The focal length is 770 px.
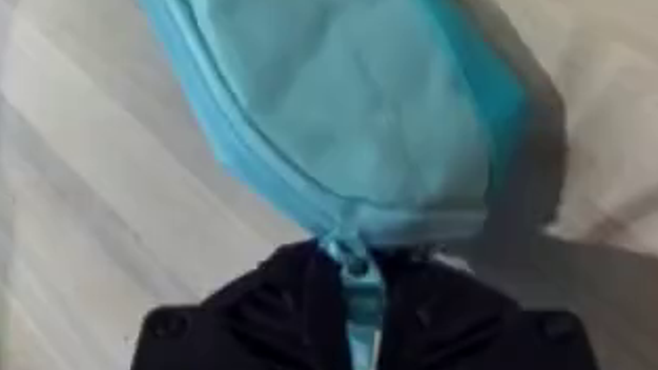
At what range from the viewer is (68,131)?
1.295 feet

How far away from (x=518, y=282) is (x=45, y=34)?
27.7 centimetres

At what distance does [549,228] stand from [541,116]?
3.6 centimetres

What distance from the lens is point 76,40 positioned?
1.266 feet

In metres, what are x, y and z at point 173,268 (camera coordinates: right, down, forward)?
(-0.071, 0.038, 0.354)

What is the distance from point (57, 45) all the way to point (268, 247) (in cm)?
16.5

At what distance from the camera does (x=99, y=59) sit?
14.83 inches

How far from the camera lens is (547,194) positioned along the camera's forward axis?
0.811ft

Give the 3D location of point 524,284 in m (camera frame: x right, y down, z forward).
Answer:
(0.065, 0.033, 0.253)

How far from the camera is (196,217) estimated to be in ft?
1.13

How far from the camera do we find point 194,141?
0.34m

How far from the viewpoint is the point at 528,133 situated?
0.820 feet

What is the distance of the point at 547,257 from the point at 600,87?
57 millimetres

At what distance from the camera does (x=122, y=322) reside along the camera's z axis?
0.38 metres

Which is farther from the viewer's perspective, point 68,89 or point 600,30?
point 68,89

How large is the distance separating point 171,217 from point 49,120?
0.10 m

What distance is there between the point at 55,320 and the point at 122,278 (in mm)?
63

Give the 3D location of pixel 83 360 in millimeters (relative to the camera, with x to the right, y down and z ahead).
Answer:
(-127, 91, 399)

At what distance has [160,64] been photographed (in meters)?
0.35
